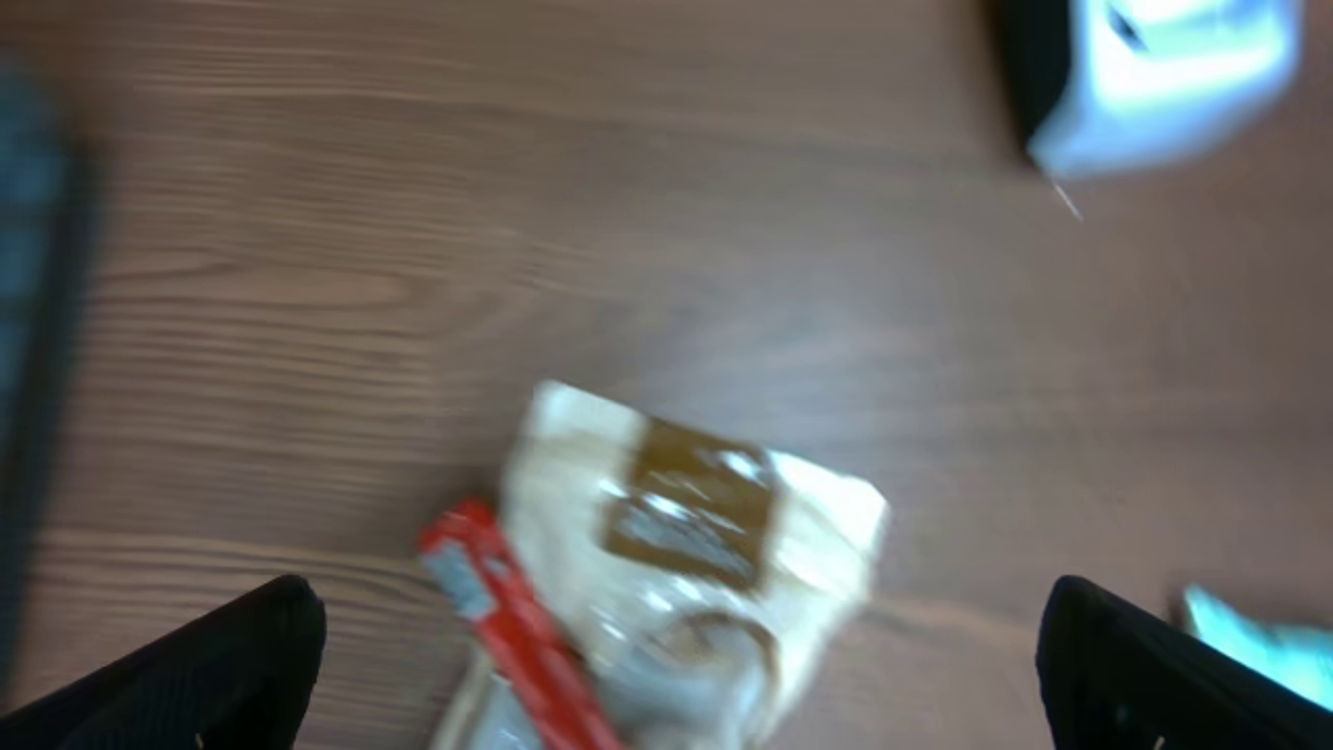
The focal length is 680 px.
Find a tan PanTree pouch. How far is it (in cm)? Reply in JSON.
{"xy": [696, 542], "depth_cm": 27.2}
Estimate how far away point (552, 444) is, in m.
0.289
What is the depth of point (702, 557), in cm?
26.9
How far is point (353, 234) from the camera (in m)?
0.306
